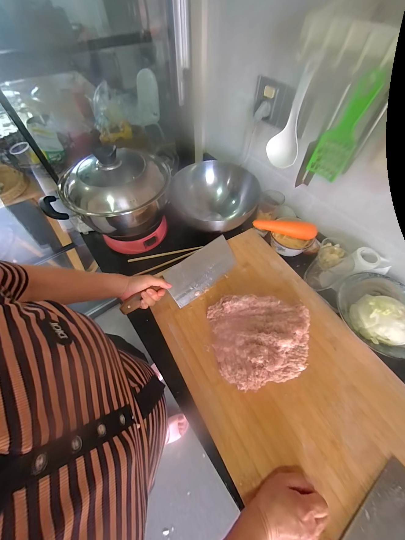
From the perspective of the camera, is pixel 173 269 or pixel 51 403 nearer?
pixel 51 403

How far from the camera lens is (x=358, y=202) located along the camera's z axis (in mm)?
471

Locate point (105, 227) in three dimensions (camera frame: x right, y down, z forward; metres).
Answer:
(-0.245, -0.107, 0.510)

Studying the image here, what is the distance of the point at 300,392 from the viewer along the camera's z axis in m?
0.418

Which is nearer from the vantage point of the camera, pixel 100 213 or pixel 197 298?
pixel 100 213

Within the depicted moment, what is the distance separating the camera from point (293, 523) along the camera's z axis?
0.954ft

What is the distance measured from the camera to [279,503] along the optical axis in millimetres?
306

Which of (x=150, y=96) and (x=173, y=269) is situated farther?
(x=150, y=96)

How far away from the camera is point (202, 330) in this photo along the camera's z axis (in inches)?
19.22

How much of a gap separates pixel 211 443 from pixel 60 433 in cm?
32.9

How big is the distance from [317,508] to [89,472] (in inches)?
13.65

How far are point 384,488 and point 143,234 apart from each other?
699mm

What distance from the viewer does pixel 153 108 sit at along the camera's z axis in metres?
1.426

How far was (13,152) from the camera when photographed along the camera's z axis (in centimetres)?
80.2

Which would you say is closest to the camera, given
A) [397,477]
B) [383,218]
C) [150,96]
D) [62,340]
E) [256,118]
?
[62,340]

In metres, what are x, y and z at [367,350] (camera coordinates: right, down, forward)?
(0.372, 0.182, 0.454)

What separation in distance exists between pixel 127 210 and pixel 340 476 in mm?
641

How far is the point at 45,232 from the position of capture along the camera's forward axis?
190.9 cm

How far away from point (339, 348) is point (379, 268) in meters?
0.215

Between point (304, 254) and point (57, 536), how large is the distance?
65.2 cm

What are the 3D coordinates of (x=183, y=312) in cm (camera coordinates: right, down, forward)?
(-4.9, 10.8, 51.4)

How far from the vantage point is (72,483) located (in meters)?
0.155

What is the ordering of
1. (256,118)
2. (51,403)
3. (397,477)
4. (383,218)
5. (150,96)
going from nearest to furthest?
(51,403), (397,477), (383,218), (256,118), (150,96)
